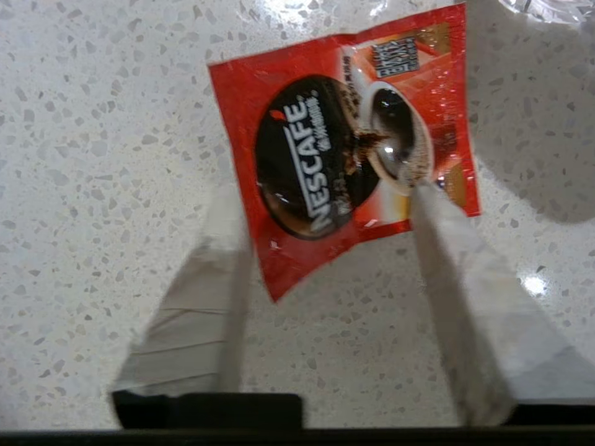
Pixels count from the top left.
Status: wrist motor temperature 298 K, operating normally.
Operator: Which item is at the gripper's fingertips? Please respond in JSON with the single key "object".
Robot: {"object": "red Nescafé coffee sachet"}
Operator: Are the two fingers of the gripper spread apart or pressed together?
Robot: Spread apart
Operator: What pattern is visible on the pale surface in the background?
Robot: The surface has a speckled pattern of small grey and beige flecks.
Operator: The red sachet at (347, 142) from the spot at (488, 136), distance in metres?
Robot: Around 0.041 m, point to point.
Operator: Depth estimate for the spot at (59, 160), please. (Unit: metres)
Robot: 0.121 m from the camera.
Operator: Looking at this photo, what's the depth of the red sachet at (347, 142) in metres?
Robot: Roughly 0.116 m.
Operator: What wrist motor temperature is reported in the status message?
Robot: 298 K
